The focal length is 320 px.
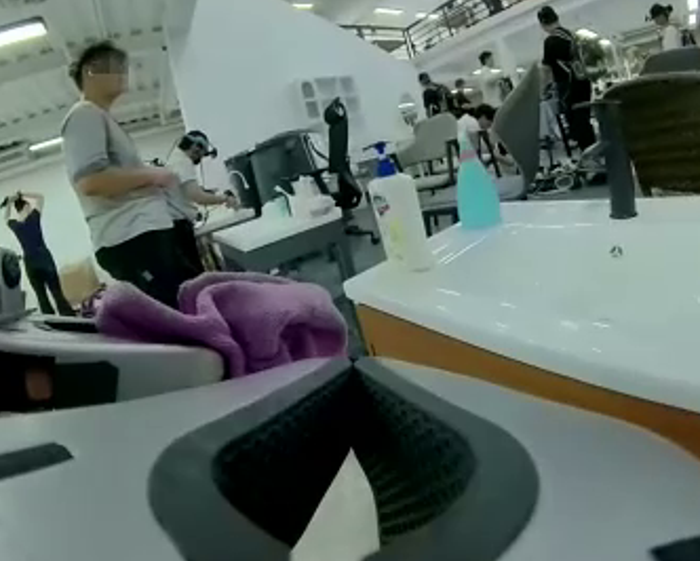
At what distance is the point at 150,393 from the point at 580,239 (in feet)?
1.64

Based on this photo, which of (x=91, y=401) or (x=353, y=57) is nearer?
(x=91, y=401)

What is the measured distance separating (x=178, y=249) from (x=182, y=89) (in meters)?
2.32

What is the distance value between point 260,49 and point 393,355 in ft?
13.06

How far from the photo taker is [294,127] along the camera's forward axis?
11.363 feet

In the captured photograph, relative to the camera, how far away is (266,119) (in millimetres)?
3244

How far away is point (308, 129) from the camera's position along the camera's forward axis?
9.015 feet

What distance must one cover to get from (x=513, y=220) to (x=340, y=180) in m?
1.90

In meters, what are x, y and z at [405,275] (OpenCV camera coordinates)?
(0.084, -0.007, 0.479)

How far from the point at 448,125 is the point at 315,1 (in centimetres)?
423.5

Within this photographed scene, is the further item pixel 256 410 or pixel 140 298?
pixel 140 298

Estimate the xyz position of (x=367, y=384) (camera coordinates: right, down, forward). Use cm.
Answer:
(0.6, 3.4, 10.3)

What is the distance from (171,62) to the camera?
8.154 ft

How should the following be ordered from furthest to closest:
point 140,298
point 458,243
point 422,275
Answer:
point 458,243 > point 422,275 > point 140,298

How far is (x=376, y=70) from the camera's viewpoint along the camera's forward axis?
4.11m

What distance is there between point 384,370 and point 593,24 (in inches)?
232.49

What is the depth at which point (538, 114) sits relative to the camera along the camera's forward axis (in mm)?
793

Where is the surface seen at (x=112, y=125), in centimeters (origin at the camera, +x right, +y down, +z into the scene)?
(-99.4, -58.6, 103.5)

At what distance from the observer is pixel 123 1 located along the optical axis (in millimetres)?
1709

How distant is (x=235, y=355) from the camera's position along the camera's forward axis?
14.9cm

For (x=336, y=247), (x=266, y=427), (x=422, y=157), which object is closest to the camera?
(x=266, y=427)

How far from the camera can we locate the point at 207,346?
0.479 feet

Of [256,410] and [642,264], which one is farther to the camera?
[642,264]
